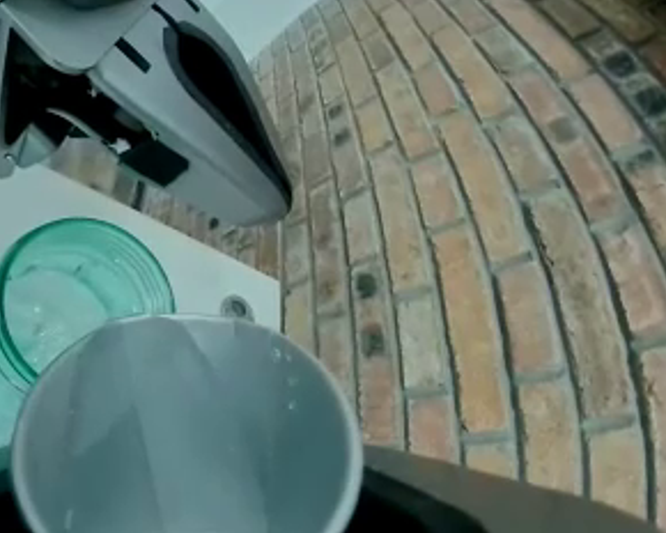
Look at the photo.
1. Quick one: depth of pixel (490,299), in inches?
15.8 inches
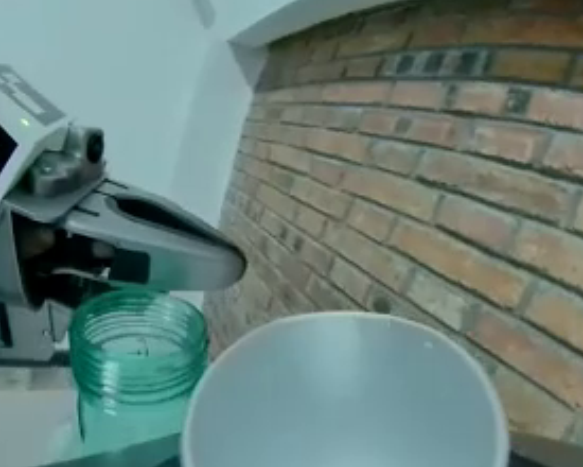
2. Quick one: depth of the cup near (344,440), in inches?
3.3 inches
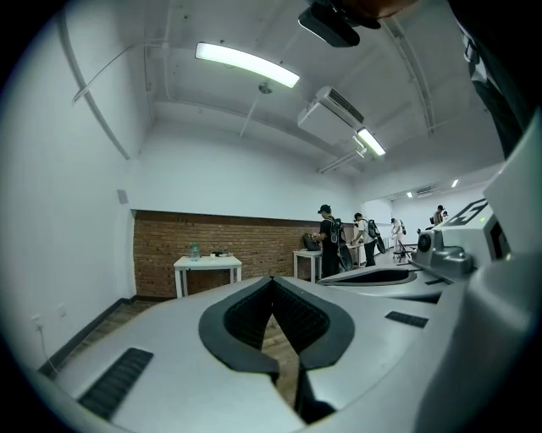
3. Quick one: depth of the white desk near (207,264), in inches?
55.1 inches
